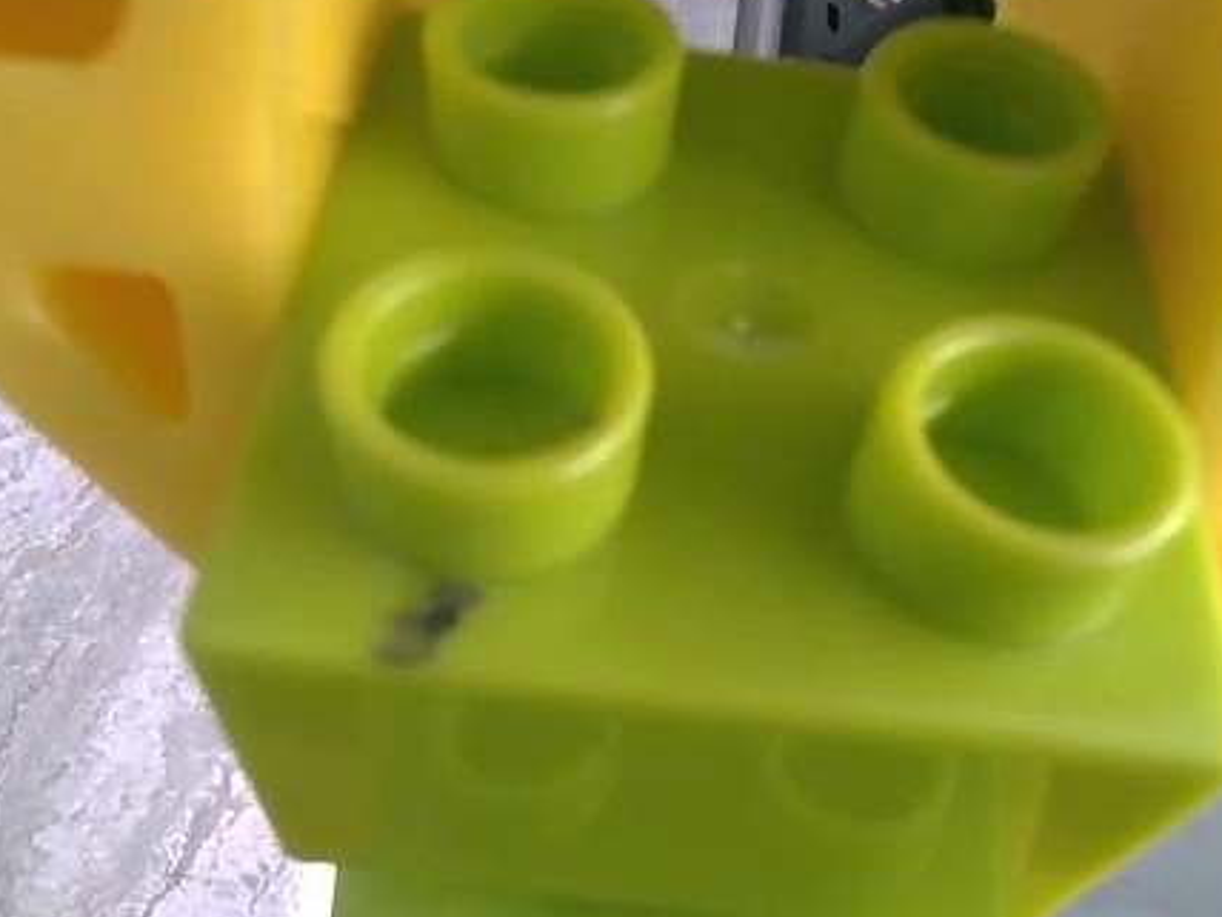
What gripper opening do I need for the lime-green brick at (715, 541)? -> 30 mm
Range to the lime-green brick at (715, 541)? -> 38 mm
